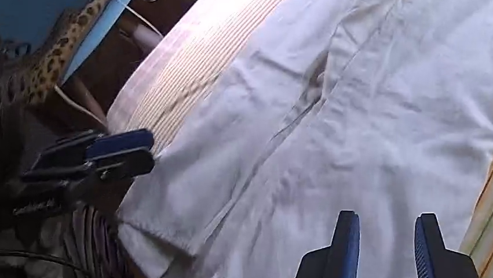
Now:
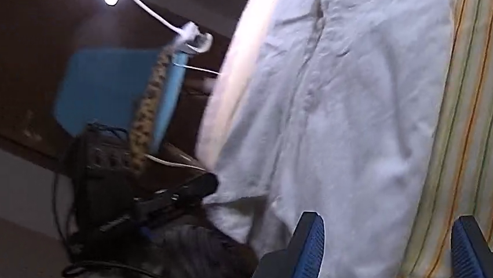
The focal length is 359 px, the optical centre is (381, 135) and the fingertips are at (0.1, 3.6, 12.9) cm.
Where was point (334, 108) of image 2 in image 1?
[314, 226]
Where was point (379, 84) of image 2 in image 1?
[379, 237]
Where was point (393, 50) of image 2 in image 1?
[406, 213]
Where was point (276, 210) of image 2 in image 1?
out of view
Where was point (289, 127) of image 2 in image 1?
[245, 200]
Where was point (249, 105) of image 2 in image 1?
[199, 136]
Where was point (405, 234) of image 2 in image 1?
out of view
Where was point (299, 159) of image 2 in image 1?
[254, 250]
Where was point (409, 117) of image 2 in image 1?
out of view
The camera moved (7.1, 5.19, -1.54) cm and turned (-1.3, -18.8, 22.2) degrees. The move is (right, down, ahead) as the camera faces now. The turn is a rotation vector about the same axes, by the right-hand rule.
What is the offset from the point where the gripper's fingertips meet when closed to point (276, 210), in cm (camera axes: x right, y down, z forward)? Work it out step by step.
Match in image 1: out of view, so can't triangulate
Estimated depth ≈ 18.9 cm
Right of the camera ≈ -5.8 cm
Down from the camera ≈ 4.2 cm
Offset = (right, down, depth) - fingertips = (-5.8, 4.2, 18.9) - (0.1, 3.6, 12.9) = (-5.9, 0.6, 6.0) cm
Between the fingers? no
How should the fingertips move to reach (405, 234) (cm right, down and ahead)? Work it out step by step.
Match in image 1: out of view, so can't triangulate
Estimated depth ≈ 11.8 cm
Right of the camera = (x - centre x) × depth / focal length = (405 - 381) × 11.8 / 359 = 0.8 cm
Down from the camera = (y - centre y) × depth / focal length = (234 - 135) × 11.8 / 359 = 3.3 cm
Offset = (right, down, depth) - fingertips = (0.8, 3.3, 11.8) - (0.1, 3.6, 12.9) = (0.7, -0.3, -1.1) cm
Between the fingers? yes
